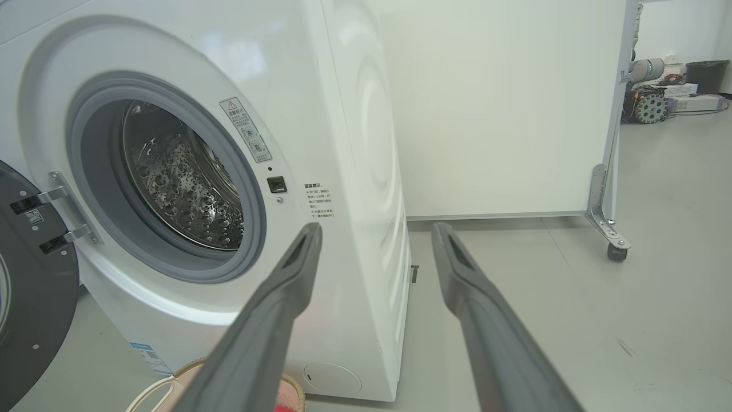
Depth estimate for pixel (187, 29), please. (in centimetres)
26.8
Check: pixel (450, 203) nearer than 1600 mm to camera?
yes
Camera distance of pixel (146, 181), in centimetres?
53.6
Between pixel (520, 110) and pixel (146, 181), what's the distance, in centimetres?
90.6
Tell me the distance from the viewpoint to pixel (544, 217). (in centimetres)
96.6
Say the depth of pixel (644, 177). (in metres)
1.103
